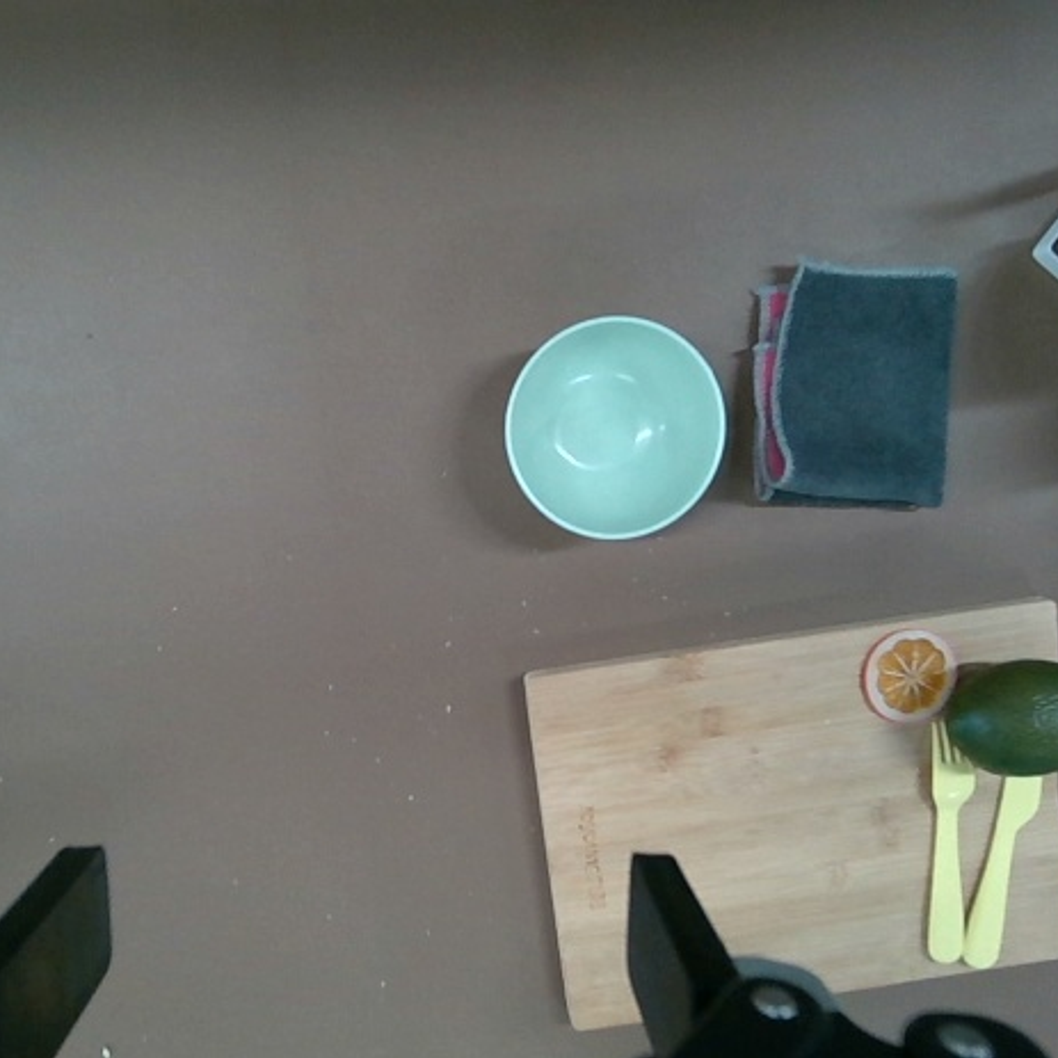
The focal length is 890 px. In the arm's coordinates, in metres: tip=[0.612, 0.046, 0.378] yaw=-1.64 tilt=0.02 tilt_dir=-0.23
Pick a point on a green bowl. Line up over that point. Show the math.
Green bowl: pixel (613, 426)
Where the gripper would land: (409, 590)
Gap right in the image ~ 0.120 m
Gap up in the image ~ 0.099 m
Image right, in the arm's axes = (cos(yaw), sin(yaw)) = (cos(-1.64), sin(-1.64)) = (-0.069, -0.998)
Image up, in the arm's axes = (-sin(yaw), cos(yaw)) = (0.998, -0.069)
Move = gap right * image right + gap up * image up = 0.120 * (-0.069, -0.998) + 0.099 * (0.998, -0.069) = (0.091, -0.127) m
New position = tip + move = (0.612, 0.046) + (0.091, -0.127) = (0.703, -0.081) m
Distance to move = sqrt(0.091**2 + (-0.127)**2) = 0.156 m
Lined up to begin with (within 0.02 m)? 0.156 >= 0.02, so no
